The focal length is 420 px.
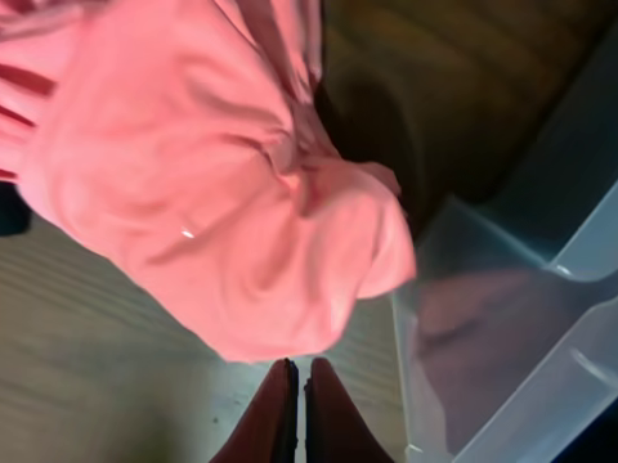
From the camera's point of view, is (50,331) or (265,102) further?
(50,331)

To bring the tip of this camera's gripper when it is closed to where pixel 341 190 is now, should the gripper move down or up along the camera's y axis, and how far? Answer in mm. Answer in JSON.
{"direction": "up", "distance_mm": 49}

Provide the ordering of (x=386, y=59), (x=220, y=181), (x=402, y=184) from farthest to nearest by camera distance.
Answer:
(x=402, y=184) → (x=386, y=59) → (x=220, y=181)

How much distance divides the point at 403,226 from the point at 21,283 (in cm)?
21.0

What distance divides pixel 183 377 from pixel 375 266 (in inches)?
5.80

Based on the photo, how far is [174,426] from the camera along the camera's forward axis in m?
0.267

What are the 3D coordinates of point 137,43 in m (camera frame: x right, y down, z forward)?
(-0.058, -0.064, 0.138)

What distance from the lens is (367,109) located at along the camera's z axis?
191 millimetres

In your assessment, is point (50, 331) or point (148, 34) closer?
point (148, 34)

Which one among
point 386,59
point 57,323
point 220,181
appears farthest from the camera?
point 57,323

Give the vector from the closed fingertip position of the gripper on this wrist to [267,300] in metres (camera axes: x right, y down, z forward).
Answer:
(-0.013, -0.005, 0.077)

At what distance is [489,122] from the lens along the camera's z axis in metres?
0.194

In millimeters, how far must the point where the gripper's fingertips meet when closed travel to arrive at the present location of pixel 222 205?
88

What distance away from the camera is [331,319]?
0.608 ft

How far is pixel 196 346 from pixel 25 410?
13.2 cm

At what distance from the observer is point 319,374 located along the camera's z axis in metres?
0.082

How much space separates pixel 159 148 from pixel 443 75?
4.94 inches

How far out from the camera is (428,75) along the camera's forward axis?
18.6 cm

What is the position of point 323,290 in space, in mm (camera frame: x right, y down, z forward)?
(6, 24, 174)

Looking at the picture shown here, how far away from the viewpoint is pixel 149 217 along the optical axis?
0.557ft

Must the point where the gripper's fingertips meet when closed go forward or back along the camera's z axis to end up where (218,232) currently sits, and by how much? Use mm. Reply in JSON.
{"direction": "forward", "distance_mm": 72}

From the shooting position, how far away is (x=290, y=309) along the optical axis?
6.91 inches

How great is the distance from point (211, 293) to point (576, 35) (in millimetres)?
190

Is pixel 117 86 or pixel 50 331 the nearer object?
pixel 117 86

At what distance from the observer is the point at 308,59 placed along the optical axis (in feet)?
0.552

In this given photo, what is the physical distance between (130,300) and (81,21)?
14.6 cm

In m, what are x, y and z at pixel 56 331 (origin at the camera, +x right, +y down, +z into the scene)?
(-0.149, 0.059, 0.239)
